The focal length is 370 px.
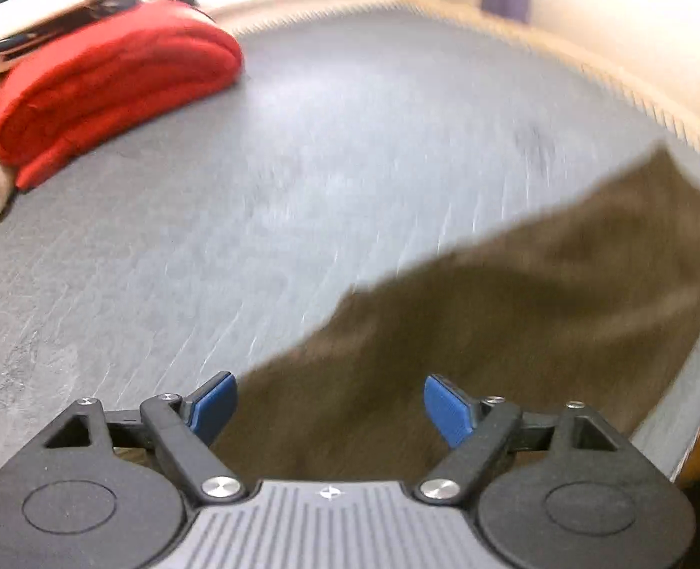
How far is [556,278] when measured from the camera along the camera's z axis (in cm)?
33.0

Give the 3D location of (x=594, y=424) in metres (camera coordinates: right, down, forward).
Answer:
(0.066, 0.037, 0.079)

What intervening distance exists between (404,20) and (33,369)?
4.869 feet

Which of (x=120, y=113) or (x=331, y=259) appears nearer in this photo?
(x=331, y=259)

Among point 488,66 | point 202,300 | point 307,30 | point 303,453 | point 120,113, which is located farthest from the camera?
point 307,30

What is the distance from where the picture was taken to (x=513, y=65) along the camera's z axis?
32.05 inches

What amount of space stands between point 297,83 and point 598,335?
747 mm

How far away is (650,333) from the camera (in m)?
0.294

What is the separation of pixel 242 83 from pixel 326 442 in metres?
0.828

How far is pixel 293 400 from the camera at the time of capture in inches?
10.40

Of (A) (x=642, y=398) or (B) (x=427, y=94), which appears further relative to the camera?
(B) (x=427, y=94)

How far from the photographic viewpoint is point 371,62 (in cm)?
80.3

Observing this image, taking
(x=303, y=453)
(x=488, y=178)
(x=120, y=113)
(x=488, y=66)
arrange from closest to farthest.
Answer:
(x=303, y=453) < (x=488, y=178) < (x=120, y=113) < (x=488, y=66)

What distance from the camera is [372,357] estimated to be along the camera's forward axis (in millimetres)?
281

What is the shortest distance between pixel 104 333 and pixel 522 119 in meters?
0.742

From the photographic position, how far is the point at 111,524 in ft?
0.136

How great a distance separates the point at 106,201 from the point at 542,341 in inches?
25.22

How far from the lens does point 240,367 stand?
1.050 ft

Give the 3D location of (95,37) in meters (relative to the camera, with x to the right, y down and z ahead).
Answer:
(-0.505, -0.507, 0.497)

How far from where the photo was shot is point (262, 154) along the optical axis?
54.9cm

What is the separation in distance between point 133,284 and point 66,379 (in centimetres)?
14.1

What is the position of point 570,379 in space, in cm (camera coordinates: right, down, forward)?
(19.2, 8.1, 27.7)

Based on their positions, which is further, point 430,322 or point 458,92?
point 458,92
